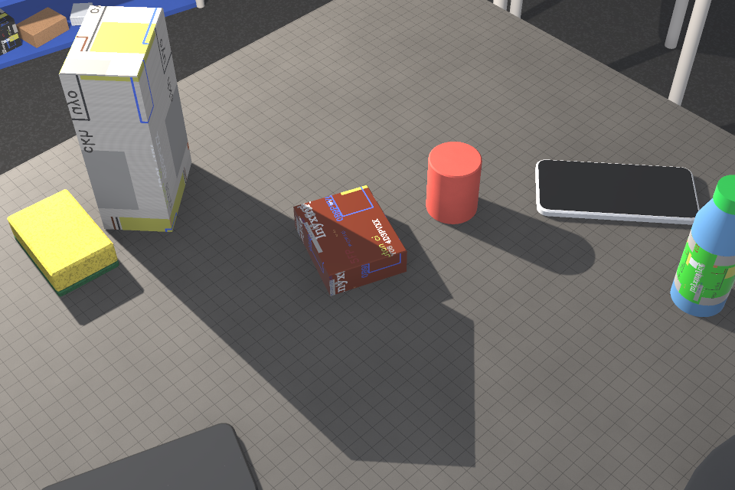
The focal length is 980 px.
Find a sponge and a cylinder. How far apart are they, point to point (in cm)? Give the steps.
Sponge: at (63, 242), depth: about 82.7 cm
Cylinder: at (453, 182), depth: about 83.9 cm
Difference in the image plane: about 33.4 cm
Depth difference = 83.9 - 82.7 = 1.2 cm
Distance = sqrt(difference in the image plane^2 + depth difference^2) = sqrt(33.4^2 + 1.2^2) = 33.4 cm
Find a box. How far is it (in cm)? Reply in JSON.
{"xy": [129, 116], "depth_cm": 77.6}
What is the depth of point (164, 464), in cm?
70.6
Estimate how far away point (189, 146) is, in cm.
95.1
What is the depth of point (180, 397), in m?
0.754
